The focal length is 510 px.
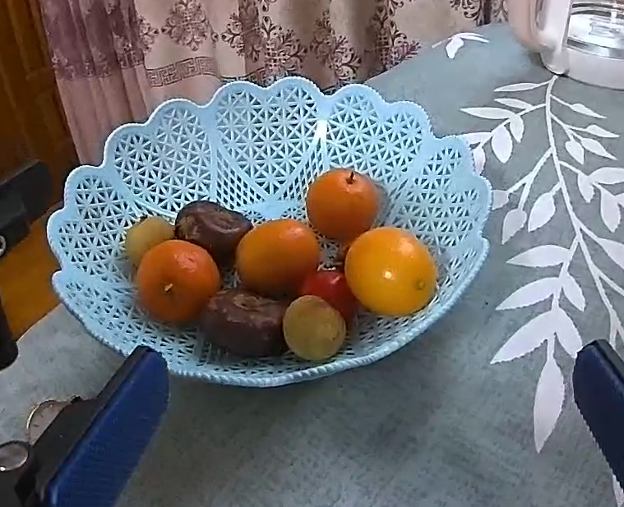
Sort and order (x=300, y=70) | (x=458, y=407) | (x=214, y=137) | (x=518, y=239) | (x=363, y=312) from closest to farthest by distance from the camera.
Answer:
1. (x=458, y=407)
2. (x=363, y=312)
3. (x=518, y=239)
4. (x=214, y=137)
5. (x=300, y=70)

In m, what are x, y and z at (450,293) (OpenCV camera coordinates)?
(0.055, 0.017, 0.198)

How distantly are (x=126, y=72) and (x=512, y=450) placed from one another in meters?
1.448

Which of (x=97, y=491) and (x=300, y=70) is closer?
(x=97, y=491)

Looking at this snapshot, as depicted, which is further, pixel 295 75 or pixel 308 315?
pixel 295 75

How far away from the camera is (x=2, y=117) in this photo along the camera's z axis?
4.814 ft

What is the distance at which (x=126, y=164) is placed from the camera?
28.3 cm

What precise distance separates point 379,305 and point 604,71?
336 millimetres

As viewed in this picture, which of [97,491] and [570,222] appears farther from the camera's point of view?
[570,222]

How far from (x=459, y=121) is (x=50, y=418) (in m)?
0.323

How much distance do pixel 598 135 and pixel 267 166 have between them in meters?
0.240

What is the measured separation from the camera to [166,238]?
0.249 metres

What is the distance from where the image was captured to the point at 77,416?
86 mm

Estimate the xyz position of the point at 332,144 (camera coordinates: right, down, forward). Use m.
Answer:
(0.012, -0.069, 0.313)

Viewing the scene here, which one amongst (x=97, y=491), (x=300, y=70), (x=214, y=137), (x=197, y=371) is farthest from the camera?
(x=300, y=70)

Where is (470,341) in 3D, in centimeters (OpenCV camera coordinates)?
(7.3, 4.2, 22.6)

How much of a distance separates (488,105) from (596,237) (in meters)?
0.154

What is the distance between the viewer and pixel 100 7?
1204mm

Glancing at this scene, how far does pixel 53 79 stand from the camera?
5.048 feet

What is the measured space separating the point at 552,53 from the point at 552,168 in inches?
6.50

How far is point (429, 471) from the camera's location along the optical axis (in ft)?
0.598

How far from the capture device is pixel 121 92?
1.377m

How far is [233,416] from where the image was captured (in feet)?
0.696
